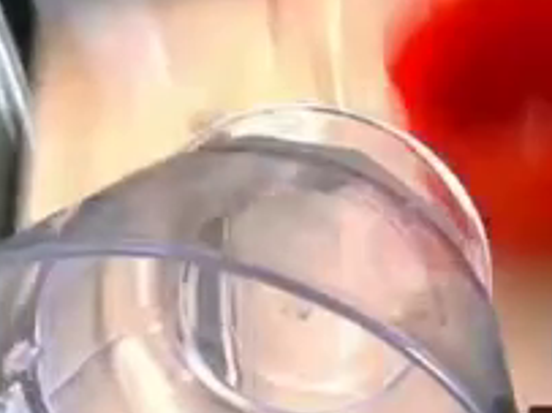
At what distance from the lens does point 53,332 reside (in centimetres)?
14.8

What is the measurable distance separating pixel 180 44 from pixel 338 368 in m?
0.563

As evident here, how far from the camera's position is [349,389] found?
0.480 feet

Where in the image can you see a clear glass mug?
[186, 403]

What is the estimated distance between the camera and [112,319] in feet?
0.486

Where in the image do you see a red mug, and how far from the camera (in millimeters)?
(515, 77), 341 millimeters

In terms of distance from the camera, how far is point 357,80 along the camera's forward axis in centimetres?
61.1

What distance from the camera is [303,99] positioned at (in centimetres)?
61.7

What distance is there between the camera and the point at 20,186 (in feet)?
2.206

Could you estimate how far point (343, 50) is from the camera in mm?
631

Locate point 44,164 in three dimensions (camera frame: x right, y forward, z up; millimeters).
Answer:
(-156, 660, 27)

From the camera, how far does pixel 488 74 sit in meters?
0.339

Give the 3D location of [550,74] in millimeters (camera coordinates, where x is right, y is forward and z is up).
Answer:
(107, 336, 52)
